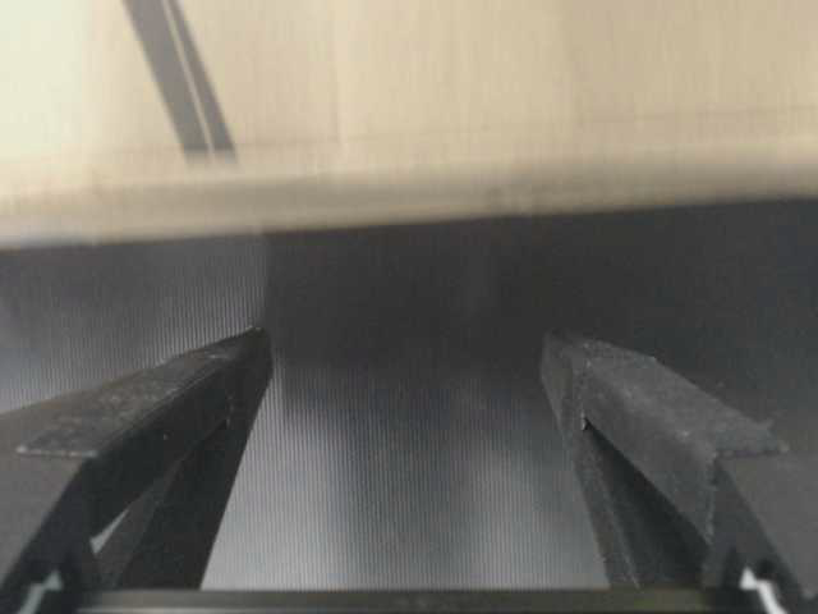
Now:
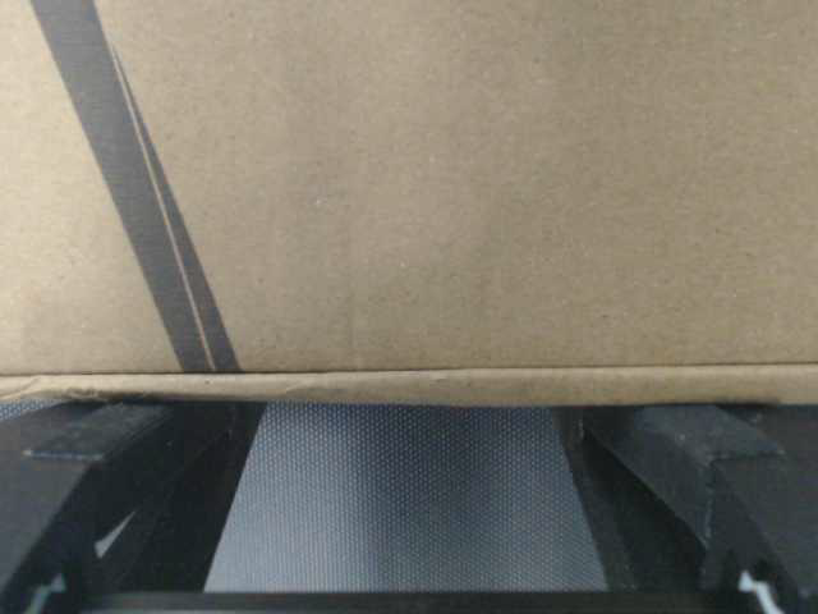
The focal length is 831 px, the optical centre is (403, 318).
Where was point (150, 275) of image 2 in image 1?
out of view
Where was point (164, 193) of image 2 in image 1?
out of view
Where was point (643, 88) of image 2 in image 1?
out of view
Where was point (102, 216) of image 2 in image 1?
out of view
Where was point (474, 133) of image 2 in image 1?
out of view
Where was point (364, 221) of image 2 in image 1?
out of view
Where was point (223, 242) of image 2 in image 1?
out of view
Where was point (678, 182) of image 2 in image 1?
out of view
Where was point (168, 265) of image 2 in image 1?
out of view
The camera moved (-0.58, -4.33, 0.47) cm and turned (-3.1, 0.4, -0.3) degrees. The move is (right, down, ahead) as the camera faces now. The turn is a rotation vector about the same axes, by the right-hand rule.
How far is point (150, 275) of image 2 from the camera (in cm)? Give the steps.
Same point in image 1: out of view, so can't triangulate
Depth ~ 11.0 cm
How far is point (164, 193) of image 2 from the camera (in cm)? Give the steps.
Same point in image 1: out of view, so can't triangulate
Depth ~ 10.6 cm
